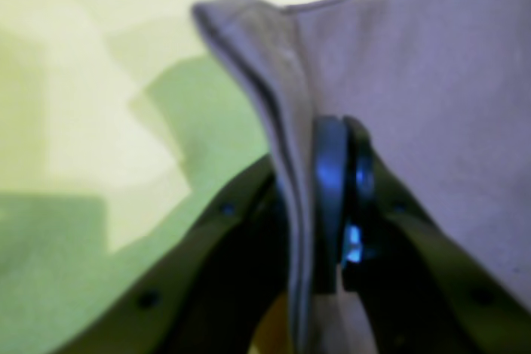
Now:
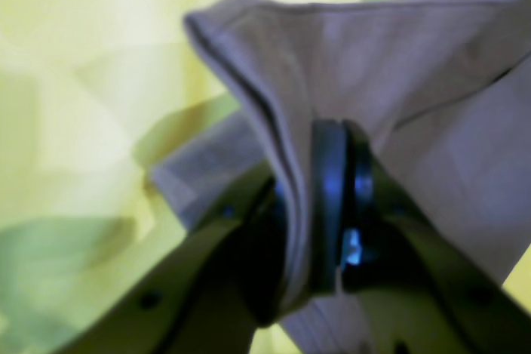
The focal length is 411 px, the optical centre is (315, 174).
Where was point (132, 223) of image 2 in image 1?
hidden
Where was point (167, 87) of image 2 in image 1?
hidden
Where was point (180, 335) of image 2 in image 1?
on the gripper
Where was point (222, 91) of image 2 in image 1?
hidden
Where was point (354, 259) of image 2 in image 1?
on the gripper
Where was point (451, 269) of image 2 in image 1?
on the gripper
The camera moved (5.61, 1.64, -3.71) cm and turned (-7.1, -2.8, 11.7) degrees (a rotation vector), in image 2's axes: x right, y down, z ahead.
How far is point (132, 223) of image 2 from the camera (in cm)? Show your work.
Match in image 1: hidden, so can't triangulate
Depth ≈ 15.6 cm
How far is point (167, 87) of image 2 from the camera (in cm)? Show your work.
Match in image 1: hidden, so can't triangulate
Depth ≈ 16.1 cm
